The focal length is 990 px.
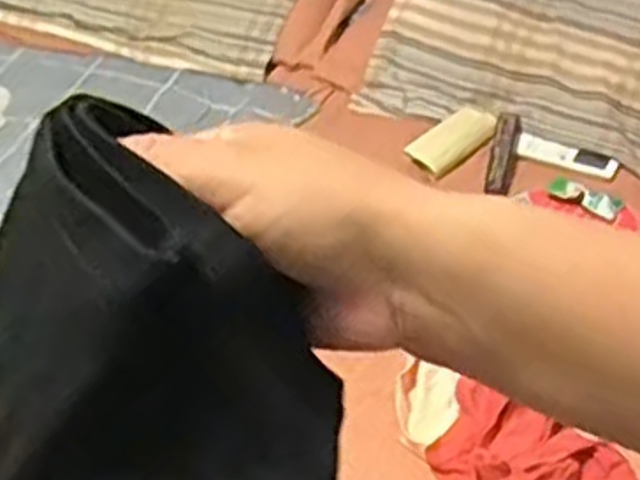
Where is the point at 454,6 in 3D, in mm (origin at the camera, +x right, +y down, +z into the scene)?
(229, -393, 1676)

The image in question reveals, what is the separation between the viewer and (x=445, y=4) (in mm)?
1681

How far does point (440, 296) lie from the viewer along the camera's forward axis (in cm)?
31.6

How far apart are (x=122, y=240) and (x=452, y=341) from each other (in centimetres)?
11.0

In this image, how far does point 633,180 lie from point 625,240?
1.170 metres

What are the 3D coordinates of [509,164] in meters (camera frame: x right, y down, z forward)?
(0.283, -0.113, 1.463)

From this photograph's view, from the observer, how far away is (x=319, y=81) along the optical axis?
1.664 meters

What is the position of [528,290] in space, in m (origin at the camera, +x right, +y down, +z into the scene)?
(0.066, 0.016, 0.308)

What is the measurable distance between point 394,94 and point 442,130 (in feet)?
0.489

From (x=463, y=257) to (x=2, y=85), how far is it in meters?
1.569

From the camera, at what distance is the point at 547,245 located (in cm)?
30.5

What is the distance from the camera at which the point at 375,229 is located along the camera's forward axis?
1.015ft

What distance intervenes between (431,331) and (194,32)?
153.5cm

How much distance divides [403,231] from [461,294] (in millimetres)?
28

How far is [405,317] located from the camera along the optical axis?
1.064 feet

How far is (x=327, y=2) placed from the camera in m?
1.752

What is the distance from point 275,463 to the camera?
30.9 cm

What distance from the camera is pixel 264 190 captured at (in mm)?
313
